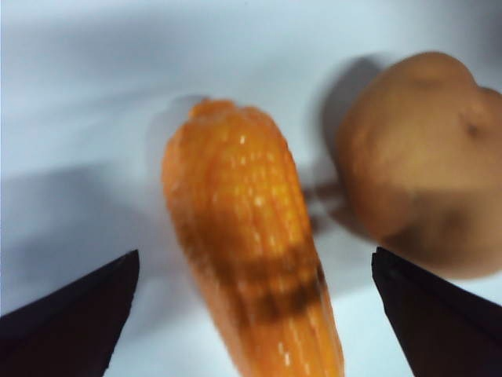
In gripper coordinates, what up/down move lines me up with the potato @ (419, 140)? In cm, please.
4.4cm up
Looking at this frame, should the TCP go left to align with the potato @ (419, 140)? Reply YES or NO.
NO
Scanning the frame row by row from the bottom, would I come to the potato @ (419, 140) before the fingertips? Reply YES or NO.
NO
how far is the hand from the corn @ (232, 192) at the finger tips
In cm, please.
~3.6cm
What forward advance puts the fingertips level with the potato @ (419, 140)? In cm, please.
~0.6cm
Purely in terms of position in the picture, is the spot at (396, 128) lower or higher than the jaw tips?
higher
